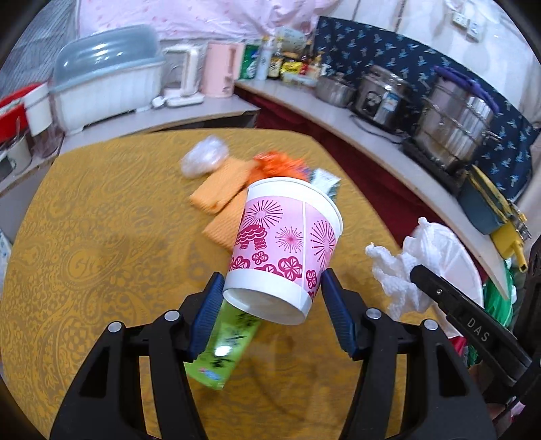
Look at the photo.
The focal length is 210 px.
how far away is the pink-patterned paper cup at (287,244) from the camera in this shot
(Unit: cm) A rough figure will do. 11
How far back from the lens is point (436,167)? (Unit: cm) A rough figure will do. 52
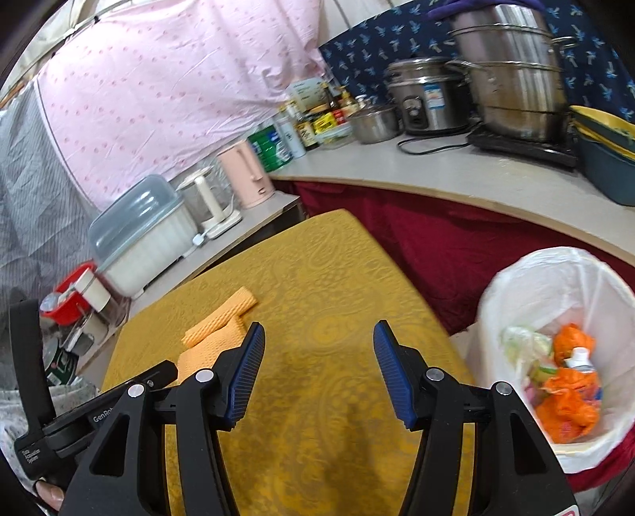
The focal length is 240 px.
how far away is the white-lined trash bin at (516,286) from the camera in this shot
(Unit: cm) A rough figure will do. 21
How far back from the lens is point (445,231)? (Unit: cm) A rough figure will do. 53
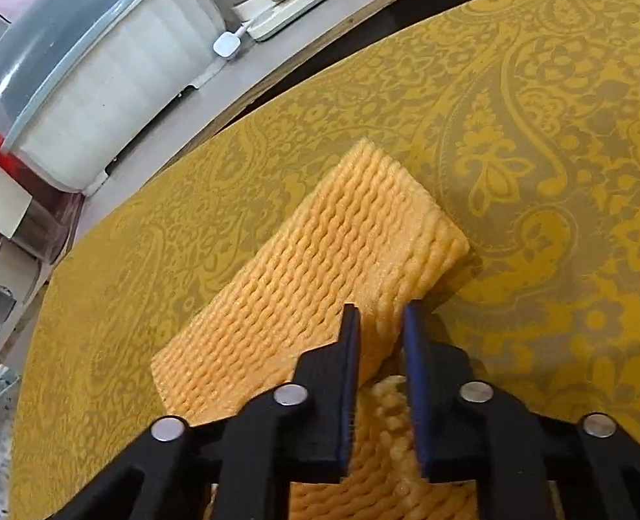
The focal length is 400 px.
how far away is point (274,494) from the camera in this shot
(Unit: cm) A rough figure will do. 6
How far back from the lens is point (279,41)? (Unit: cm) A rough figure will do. 46
